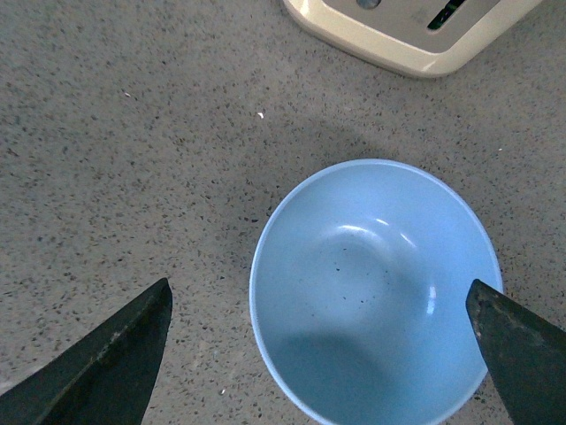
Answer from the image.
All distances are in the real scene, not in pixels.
Distance of pixel (132, 162) relative to pixel (310, 135)? ~12 cm.
Quick one: pixel (310, 135) nearer the lens than pixel (428, 357)? No.
How do pixel (149, 390) and pixel (132, 162) compare, which is closer to the camera? Pixel (149, 390).
Identify whichever of pixel (385, 398) and pixel (253, 228) lies farther from the camera. Pixel (253, 228).
Please report the distance between the lens and pixel (240, 268). ~22 cm.
Not the pixel distance, the real one: how far is pixel (149, 390) from pixel (428, 357)? ~17 cm.
